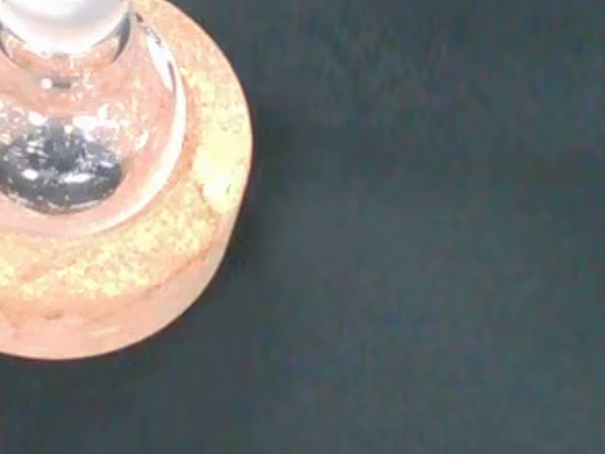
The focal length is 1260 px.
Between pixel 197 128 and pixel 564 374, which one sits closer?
pixel 197 128

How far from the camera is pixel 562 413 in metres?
0.27

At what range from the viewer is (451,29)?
31.5 centimetres

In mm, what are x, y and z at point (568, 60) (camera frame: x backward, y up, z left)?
(-317, 41, -65)

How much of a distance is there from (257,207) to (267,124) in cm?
2.2

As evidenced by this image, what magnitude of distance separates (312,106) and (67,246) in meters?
0.08

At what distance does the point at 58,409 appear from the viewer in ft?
0.82

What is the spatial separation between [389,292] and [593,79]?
0.08m

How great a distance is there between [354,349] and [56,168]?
7.7cm

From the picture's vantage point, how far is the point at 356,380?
0.875ft

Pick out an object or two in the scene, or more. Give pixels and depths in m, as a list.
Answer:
- round-bottom flask (60, 89): 0.222 m

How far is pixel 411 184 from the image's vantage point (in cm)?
29.2

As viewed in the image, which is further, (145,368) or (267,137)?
(267,137)

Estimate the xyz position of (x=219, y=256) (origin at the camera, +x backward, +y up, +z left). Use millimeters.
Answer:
(-264, -6, 17)

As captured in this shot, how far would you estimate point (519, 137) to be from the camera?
0.997 ft

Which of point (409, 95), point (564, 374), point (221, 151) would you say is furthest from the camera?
point (409, 95)

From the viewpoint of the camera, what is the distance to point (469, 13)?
318mm

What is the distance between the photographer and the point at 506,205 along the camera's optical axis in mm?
294
